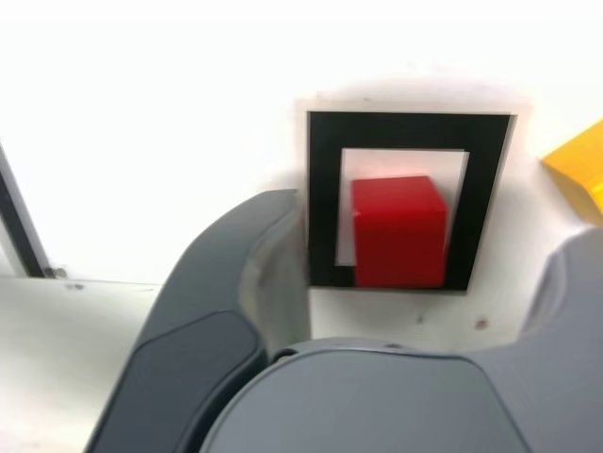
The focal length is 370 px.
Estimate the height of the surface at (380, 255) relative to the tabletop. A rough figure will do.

4 cm

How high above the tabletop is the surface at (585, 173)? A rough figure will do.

3 cm

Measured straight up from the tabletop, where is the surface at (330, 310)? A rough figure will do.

0 cm

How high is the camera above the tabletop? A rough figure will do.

19 cm

